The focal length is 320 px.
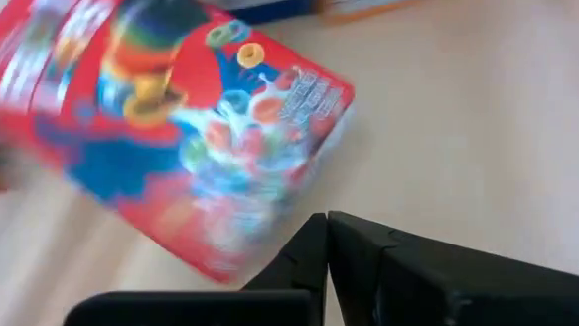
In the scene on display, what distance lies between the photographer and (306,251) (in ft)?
0.24

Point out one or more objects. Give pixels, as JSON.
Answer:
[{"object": "red cereal box", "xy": [175, 118]}]

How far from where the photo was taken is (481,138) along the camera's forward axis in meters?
0.28

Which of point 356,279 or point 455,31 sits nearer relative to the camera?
point 356,279

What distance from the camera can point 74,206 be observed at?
0.947 ft

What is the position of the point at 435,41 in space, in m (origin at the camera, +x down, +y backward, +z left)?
(-0.112, -0.296, -0.135)

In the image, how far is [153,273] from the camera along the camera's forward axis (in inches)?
10.90

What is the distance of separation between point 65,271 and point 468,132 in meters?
0.37

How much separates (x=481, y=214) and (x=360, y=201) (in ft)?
0.34

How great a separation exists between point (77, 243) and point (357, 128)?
267 millimetres

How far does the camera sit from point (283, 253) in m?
0.07

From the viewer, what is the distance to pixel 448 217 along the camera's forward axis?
26.7cm

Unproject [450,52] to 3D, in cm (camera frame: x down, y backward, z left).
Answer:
(-10.2, -29.3, -14.8)

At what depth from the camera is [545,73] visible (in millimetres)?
286

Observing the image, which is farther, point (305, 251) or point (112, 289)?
point (112, 289)

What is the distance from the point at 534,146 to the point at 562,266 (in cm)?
10.2

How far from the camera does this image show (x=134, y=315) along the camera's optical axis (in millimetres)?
35

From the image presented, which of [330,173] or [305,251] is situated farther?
[330,173]
